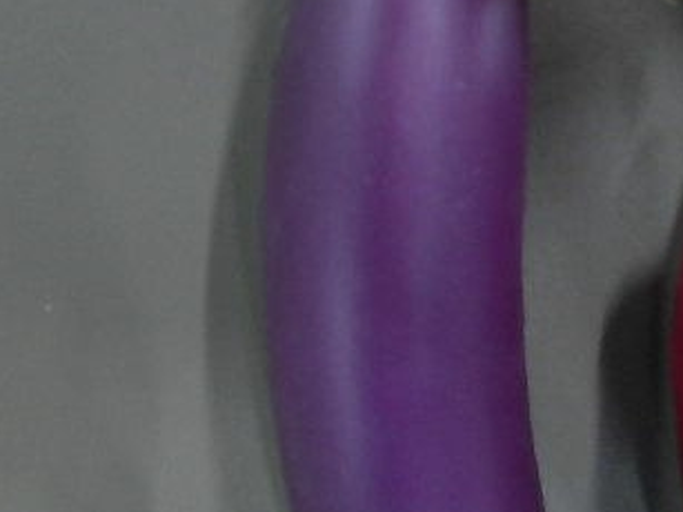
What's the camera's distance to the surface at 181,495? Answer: Approx. 19.2 centimeters
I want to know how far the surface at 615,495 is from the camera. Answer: Approx. 18.6 centimeters
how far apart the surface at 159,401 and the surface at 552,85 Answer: Approx. 9.0 centimeters
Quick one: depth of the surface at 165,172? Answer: Approx. 18.4 centimeters
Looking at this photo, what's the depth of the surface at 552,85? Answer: Approx. 17.6 centimeters
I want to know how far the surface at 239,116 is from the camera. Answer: Approx. 18.1 centimeters
